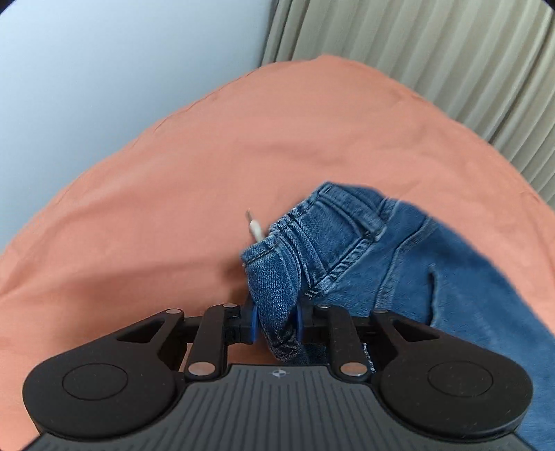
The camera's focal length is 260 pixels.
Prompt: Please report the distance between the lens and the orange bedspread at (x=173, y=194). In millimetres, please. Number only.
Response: 200

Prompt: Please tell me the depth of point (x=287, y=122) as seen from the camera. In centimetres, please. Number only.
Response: 30.9

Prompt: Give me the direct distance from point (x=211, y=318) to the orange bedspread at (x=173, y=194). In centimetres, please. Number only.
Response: 14.3

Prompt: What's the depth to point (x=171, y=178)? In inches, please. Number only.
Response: 8.3

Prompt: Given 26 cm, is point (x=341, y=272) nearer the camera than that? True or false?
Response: True.

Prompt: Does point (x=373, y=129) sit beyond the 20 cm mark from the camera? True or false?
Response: True.

